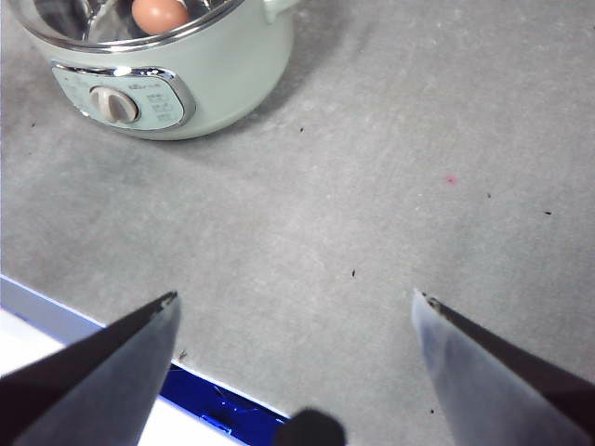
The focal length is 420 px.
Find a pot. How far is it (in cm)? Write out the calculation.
Location: (222, 66)
Endpoints: (52, 70), (284, 70)
Size in pixels = 284 - 52 = 232 px
Physical size ~ 20.7 cm
Distance from the camera = focal length * physical size / size in pixels = 420 * 20.7 / 232 = 37.5 cm
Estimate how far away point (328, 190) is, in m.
0.408
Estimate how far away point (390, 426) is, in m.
0.322
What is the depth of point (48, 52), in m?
0.342
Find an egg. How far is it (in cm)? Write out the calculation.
Location: (159, 14)
Endpoints: (133, 17), (188, 17)
Size in pixels = 188 - 133 = 55 px
Physical size ~ 5.4 cm
Distance from the camera = focal length * physical size / size in pixels = 420 * 5.4 / 55 = 41.2 cm
